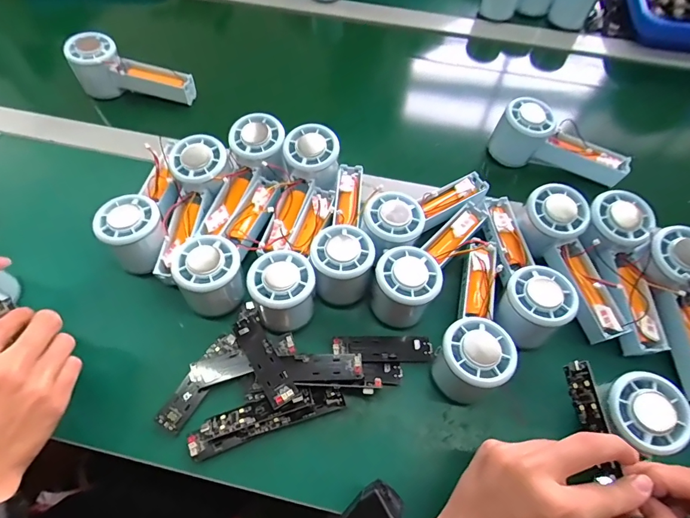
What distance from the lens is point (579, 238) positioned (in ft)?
1.329

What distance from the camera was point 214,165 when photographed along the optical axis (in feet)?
1.361

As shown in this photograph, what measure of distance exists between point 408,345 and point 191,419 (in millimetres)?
202

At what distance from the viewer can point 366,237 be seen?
1.234ft

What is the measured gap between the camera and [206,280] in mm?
353

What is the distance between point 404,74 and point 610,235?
0.859 m

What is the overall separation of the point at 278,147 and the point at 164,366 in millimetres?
242

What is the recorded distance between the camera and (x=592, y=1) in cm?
60.1

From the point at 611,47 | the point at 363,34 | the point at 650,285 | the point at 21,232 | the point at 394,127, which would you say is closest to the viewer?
the point at 650,285

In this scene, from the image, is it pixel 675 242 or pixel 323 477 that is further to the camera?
pixel 675 242

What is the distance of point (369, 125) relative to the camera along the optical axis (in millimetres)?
1218

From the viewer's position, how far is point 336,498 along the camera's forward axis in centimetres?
32.9

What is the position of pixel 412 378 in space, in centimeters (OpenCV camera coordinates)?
(6.1, 10.9, 37.2)

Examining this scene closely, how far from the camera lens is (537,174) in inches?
20.85

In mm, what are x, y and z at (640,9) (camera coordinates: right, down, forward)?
(414, -350, 576)

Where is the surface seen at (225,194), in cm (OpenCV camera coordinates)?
(-12.4, -6.6, 42.5)

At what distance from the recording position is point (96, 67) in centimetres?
51.0

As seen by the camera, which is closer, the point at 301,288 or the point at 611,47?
the point at 301,288

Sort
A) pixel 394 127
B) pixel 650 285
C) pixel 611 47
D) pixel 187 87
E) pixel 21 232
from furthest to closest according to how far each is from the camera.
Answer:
pixel 394 127 → pixel 611 47 → pixel 187 87 → pixel 21 232 → pixel 650 285

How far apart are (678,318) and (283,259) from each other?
1.182 feet

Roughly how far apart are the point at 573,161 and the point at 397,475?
15.90 inches

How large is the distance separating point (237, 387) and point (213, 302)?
0.274 feet

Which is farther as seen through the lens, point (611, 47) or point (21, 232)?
point (611, 47)
